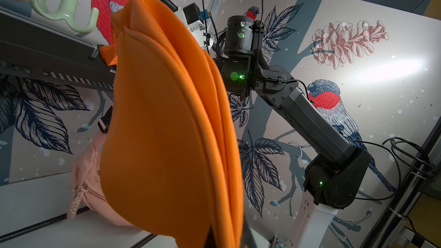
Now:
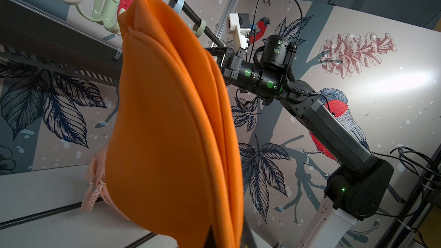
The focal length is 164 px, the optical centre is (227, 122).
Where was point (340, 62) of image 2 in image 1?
[332, 52]
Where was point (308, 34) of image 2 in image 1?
[299, 23]
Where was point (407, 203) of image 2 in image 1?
[398, 192]
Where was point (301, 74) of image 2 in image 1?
[293, 66]
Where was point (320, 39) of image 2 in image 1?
[311, 28]
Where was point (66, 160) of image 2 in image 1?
[48, 169]
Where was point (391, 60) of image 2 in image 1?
[383, 48]
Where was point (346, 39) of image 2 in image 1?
[338, 28]
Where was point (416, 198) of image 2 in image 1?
[406, 187]
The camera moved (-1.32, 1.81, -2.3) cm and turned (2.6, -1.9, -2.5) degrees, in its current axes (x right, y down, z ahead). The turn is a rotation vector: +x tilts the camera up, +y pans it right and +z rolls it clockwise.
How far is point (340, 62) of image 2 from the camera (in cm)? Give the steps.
Match in image 1: (332, 52)
Lens distortion: small
Corrected for the turn = (332, 52) rotated by (-2.6, 1.9, 2.5) degrees = (341, 64)
Parallax in y = 64 - 62 = 2 px, too small to triangulate
Depth ≈ 63.9 cm
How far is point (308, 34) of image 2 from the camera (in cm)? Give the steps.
Match in image 1: (299, 23)
Lens distortion: small, but non-square pixels can throw off triangulation
Depth ≈ 68.4 cm
